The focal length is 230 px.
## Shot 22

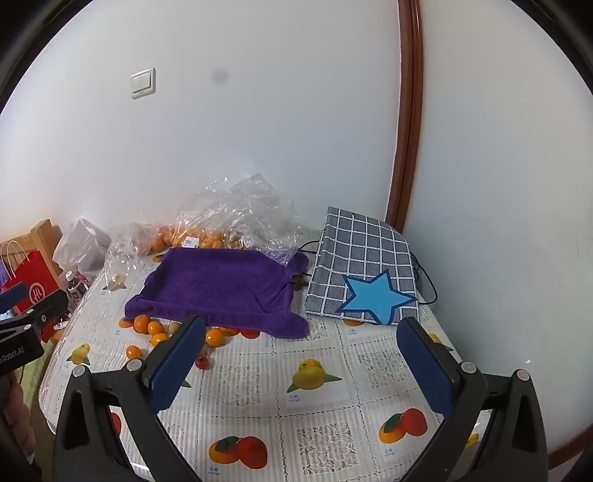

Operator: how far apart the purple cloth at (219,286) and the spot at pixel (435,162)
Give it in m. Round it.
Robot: 0.64 m
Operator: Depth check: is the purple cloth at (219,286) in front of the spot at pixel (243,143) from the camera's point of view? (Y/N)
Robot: Y
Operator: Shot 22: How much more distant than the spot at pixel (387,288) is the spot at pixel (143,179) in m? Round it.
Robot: 0.11 m
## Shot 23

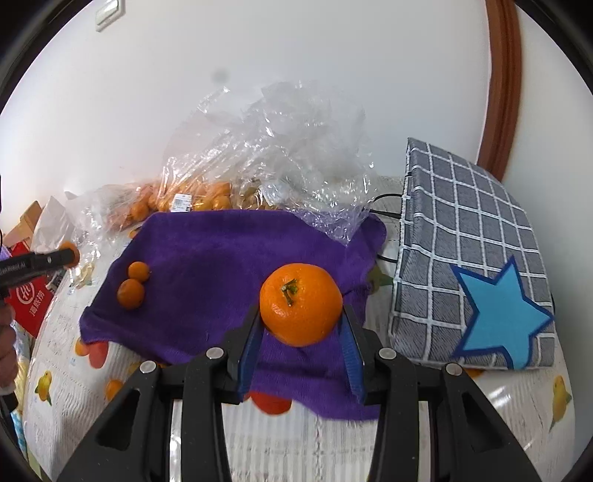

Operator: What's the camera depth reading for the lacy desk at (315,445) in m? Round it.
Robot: 0.14 m
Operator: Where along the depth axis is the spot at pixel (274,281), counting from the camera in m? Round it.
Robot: 0.11 m
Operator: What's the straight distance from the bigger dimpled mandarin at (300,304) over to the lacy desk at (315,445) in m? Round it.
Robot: 0.14 m
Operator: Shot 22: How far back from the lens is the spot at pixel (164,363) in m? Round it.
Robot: 0.07 m
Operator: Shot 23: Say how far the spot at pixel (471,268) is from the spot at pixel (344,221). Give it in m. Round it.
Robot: 0.17 m
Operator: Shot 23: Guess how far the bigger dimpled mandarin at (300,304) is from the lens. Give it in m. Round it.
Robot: 0.10 m
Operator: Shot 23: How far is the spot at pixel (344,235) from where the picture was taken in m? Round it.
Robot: 0.25 m
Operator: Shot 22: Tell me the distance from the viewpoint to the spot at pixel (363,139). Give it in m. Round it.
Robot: 0.62 m
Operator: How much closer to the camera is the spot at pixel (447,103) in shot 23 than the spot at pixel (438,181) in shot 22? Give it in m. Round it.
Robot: 0.20 m
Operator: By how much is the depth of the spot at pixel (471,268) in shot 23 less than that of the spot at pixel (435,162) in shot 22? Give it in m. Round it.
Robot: 0.29 m
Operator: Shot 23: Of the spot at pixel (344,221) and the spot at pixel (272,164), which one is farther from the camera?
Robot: The spot at pixel (272,164)
